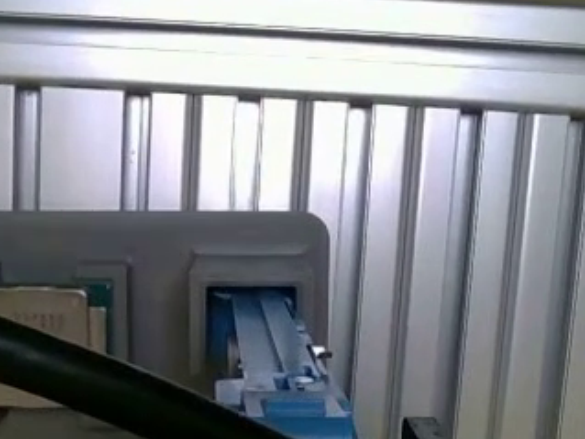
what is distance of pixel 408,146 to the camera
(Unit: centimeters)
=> Maybe 26.8cm.
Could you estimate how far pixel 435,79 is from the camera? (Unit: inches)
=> Estimated at 10.5in.
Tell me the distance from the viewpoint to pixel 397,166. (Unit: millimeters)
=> Somewhere near 268mm.
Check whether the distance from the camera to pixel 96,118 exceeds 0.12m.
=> yes
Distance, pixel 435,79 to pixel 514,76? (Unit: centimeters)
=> That's roughly 2.9cm.
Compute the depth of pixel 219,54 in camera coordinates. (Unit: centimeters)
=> About 25.9cm from the camera.
